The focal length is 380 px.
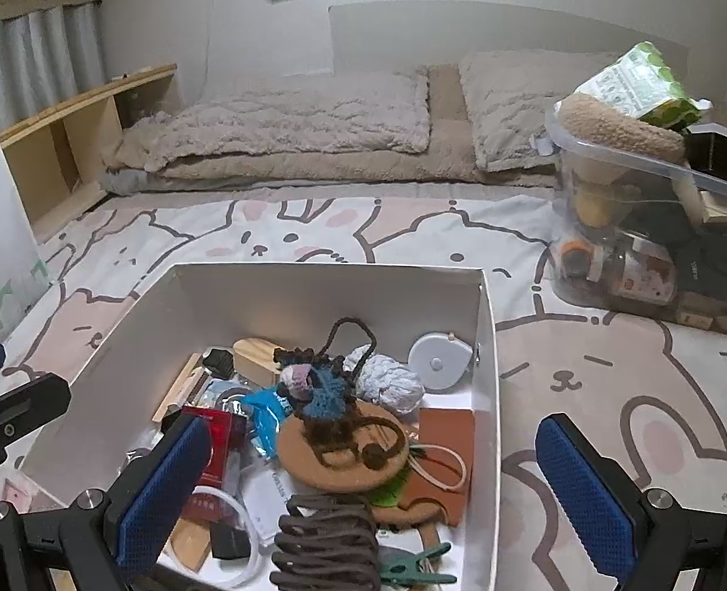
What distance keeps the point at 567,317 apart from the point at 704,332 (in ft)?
0.668

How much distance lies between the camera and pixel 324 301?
349mm

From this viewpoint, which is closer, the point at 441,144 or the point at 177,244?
the point at 177,244

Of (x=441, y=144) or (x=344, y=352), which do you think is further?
(x=441, y=144)

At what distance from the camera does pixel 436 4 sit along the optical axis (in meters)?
0.846

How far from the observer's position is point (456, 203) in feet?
2.013

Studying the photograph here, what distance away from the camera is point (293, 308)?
361 mm

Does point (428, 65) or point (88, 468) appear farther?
point (428, 65)

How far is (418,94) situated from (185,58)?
2.725 feet

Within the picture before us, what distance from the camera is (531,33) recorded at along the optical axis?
0.841m

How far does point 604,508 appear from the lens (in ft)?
0.205

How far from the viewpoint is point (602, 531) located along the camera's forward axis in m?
0.061

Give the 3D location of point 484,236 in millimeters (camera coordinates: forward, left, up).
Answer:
(544, -179, 87)

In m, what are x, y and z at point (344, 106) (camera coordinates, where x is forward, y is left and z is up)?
(0.787, 0.044, 0.422)

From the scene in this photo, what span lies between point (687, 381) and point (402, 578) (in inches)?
13.93

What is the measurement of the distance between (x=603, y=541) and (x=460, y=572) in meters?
0.199

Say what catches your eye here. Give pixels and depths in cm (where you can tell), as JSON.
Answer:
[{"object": "clear plastic bin", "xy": [676, 238]}, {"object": "cork coaster", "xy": [342, 458], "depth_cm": 24.4}, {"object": "white tape measure", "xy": [438, 363], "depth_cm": 33.4}, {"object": "white open box", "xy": [486, 352]}, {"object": "green clothespin", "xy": [415, 564], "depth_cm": 20.0}]

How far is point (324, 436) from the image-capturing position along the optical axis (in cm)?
25.9
